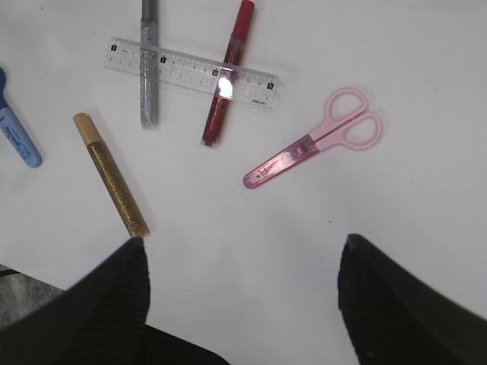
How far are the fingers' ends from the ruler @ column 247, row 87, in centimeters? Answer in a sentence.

Right now, the ruler is 21.7 cm from the gripper tips.

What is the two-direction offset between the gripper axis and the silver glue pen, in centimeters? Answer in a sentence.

Before approaching the silver glue pen, the arm must first move 7.8 cm left and 4.5 cm up.

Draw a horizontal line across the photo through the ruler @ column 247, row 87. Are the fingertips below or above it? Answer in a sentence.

The fingertips appear below the ruler @ column 247, row 87 in the photo.

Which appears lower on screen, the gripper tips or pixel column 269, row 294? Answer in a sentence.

In the image, pixel column 269, row 294 appears lower than the gripper tips.

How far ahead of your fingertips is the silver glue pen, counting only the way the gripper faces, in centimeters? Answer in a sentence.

The forward distance from the fingertips along the gripper's pointing direction to the silver glue pen is 26.4 cm.

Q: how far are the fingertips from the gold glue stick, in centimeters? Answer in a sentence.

The distance separating the gold glue stick from the fingertips is 24.5 cm.

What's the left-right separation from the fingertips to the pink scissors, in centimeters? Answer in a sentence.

The side offset from the fingertips to the pink scissors works out to 7.7 cm right.

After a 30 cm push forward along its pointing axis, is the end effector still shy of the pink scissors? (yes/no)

No.

